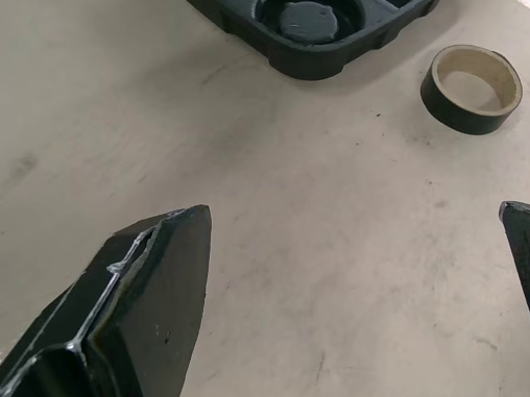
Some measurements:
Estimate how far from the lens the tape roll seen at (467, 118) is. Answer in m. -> 0.220 m
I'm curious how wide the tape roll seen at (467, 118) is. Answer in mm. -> 50 mm
